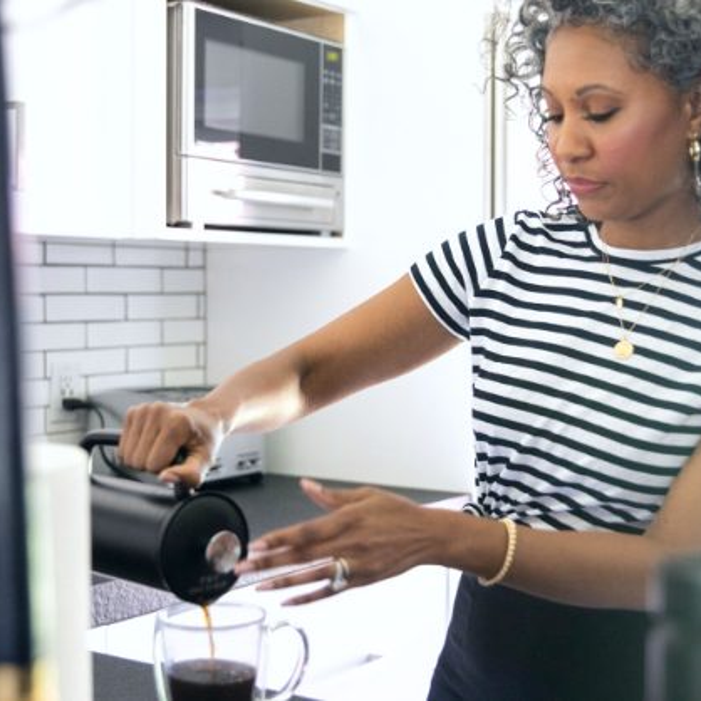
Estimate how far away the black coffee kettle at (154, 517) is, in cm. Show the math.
Opposite edges: (87, 434), (227, 591)
Physical size: about 15.7 cm
Size in pixels = sqrt((227 - 87)^2 + (591 - 434)^2) = 210 px
Focal length: about 1330 px
Depth = focal length * physical size / size in pixels = 1330 * 15.7 / 210 = 99.4 cm
